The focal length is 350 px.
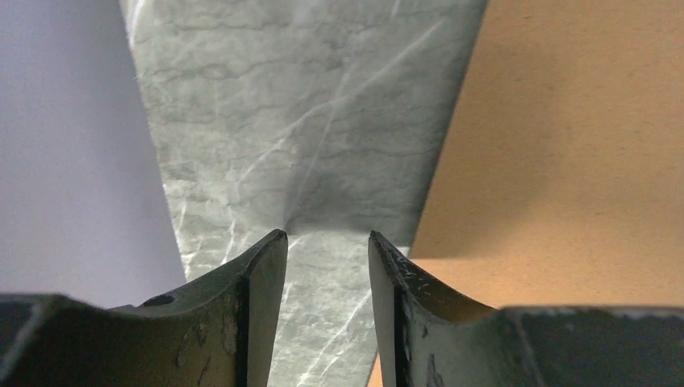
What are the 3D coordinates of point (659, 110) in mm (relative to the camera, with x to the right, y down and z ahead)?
(103, -28, 111)

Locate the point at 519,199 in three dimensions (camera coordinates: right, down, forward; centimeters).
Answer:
(6.9, 0.1, 13.3)

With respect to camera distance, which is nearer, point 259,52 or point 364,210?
point 259,52

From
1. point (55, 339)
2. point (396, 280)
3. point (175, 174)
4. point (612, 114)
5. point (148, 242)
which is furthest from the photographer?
point (148, 242)

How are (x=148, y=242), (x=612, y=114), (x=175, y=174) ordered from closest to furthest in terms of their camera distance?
(x=612, y=114) → (x=175, y=174) → (x=148, y=242)

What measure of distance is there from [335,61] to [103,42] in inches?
3.35

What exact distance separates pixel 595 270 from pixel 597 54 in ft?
0.291

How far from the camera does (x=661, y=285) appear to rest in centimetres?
14.4

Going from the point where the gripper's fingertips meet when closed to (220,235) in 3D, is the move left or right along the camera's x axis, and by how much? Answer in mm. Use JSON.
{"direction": "left", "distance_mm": 51}

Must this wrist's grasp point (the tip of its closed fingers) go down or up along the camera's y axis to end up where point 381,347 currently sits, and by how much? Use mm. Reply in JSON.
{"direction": "down", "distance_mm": 30}

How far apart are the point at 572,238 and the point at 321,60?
120 millimetres

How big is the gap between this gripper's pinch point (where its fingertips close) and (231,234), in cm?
4.7

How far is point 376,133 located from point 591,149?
75 millimetres

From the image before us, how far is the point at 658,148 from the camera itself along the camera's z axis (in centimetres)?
11.7

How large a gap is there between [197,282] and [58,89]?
10.2 cm

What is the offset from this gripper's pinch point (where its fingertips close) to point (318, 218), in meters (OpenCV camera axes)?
(-0.004, -0.008, 0.002)

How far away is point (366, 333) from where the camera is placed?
0.183 meters

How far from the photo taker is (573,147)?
12.1 cm

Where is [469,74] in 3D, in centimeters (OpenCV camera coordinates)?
(4.2, -4.0, 11.4)

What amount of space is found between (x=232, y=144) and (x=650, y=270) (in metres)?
0.178

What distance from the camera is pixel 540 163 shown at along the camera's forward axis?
0.411ft

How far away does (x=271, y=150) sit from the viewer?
0.138 meters

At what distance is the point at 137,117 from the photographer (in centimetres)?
13.8

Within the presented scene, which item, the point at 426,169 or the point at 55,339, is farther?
the point at 426,169

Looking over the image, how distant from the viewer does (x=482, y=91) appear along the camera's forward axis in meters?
0.116

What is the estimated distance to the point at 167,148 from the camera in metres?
0.144
